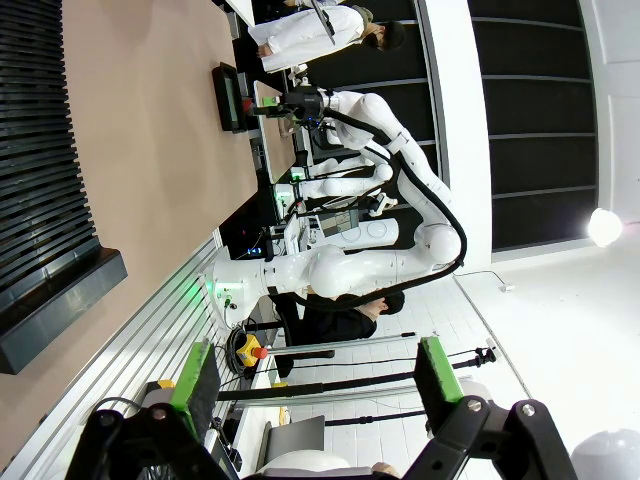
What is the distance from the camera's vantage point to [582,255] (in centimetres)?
464.8

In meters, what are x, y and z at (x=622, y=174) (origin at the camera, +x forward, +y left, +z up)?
(3.910, -4.465, 1.045)

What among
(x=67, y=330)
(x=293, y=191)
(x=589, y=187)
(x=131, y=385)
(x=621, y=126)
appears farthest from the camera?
(x=589, y=187)

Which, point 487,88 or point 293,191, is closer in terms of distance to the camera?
point 293,191

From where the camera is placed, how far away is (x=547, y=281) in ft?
14.028

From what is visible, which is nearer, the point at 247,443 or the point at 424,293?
the point at 247,443

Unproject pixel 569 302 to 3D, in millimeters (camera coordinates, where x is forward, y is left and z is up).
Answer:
(3715, -3108, -709)

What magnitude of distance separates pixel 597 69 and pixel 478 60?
206.3 centimetres

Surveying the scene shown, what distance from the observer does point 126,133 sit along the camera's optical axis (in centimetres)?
43.2

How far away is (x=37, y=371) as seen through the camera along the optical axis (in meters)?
0.233

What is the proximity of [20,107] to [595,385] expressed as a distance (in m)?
3.811

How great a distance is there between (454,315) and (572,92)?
380.4 centimetres

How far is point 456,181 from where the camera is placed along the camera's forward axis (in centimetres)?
467.0

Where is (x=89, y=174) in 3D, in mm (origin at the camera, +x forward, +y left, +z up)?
(348, 261, 80)

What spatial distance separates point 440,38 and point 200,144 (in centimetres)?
444.1

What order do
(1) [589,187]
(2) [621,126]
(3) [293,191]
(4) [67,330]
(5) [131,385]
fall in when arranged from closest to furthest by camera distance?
(4) [67,330] → (5) [131,385] → (3) [293,191] → (2) [621,126] → (1) [589,187]

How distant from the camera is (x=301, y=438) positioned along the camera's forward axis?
1063 mm

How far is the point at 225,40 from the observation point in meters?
0.920

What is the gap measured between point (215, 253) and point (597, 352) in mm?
3738

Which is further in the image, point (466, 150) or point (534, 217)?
point (534, 217)

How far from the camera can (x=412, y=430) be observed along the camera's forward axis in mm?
2743

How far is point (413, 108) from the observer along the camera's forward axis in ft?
14.876

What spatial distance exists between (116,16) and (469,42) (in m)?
4.799
